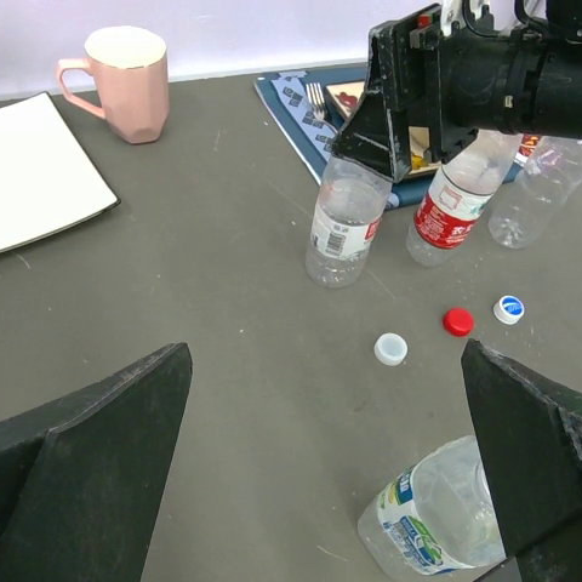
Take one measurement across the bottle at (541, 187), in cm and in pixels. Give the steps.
Physical size ≈ 6.2 cm
Edges: (521, 171), (563, 204)
Apparent size = sqrt((563 - 521)^2 + (204 - 171)^2) = 53 px
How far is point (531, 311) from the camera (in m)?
0.559
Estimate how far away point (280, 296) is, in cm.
50.5
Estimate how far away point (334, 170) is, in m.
0.410
